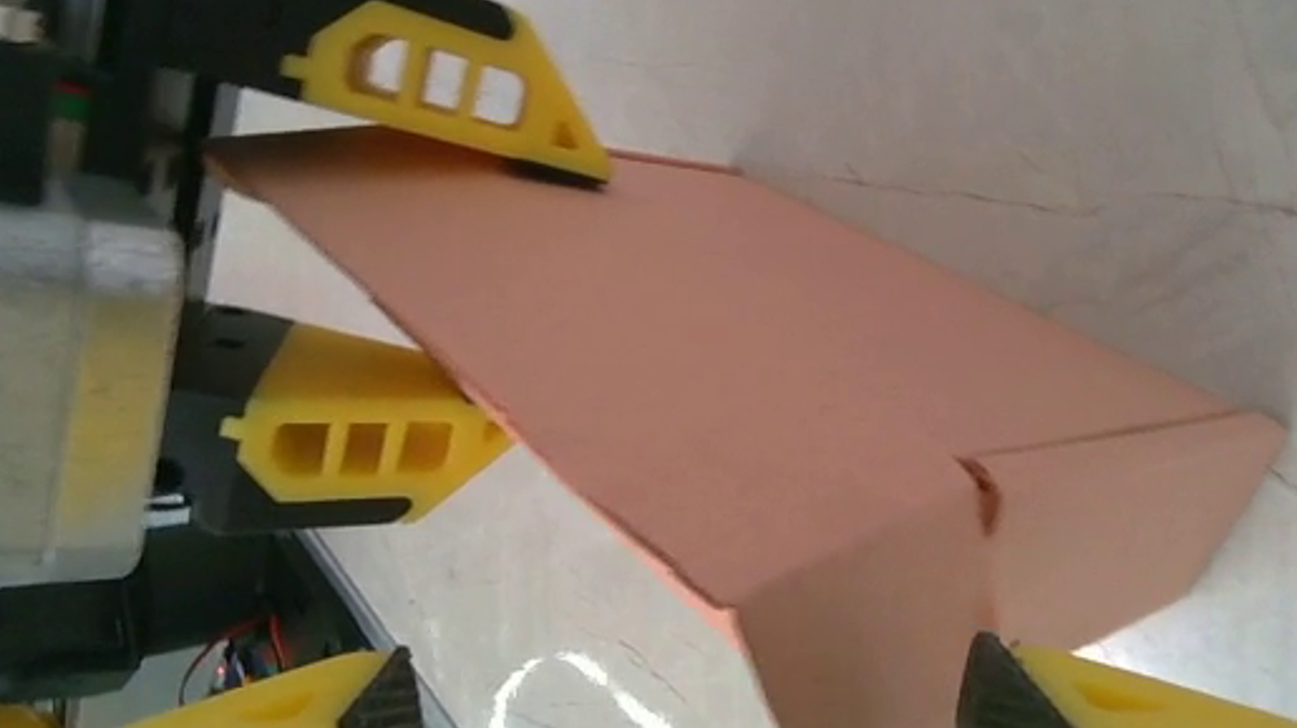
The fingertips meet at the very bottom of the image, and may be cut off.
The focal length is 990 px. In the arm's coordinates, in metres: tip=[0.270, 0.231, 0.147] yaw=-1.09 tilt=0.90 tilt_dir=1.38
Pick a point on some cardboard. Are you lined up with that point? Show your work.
Cardboard: at (769, 389)
Going straight down, the gripper lands at: (833, 654)
Offset right in the picture: about -0.020 m
Offset up in the picture: about 0.029 m
Picture right, in the arm's axes = (cos(yaw), sin(yaw)) = (cos(-1.09), sin(-1.09)) = (0.462, -0.887)
Picture up, in the arm's axes = (-sin(yaw), cos(yaw)) = (0.887, 0.462)
Move = offset right * picture right + offset up * picture up = -0.020 * (0.462, -0.887) + 0.029 * (0.887, 0.462) = (0.016, 0.031) m
Target = tip + move = (0.270, 0.231) + (0.016, 0.031) = (0.286, 0.262) m
Distance to move = sqrt(0.016^2 + 0.031^2) = 0.035 m
Lined up (within 0.02 m)? 0.035 >= 0.02, so no
